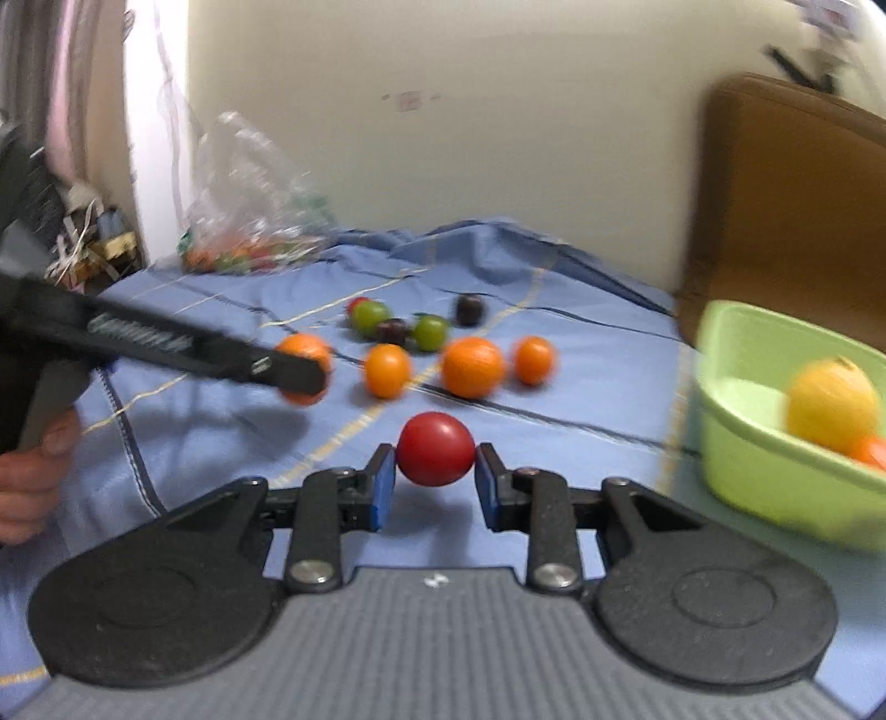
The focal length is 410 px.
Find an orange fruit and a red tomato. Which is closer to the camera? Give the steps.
Orange fruit: at (472, 368), depth ≈ 23.3 cm
Red tomato: at (435, 448), depth ≈ 13.6 cm
Depths: 13.6 < 23.3
Answer: red tomato
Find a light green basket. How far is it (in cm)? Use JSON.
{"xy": [761, 361], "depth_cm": 23.2}
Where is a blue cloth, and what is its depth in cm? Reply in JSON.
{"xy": [607, 416], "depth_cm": 22.4}
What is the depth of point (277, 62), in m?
0.52
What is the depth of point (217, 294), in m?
0.45
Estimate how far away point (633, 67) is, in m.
0.32
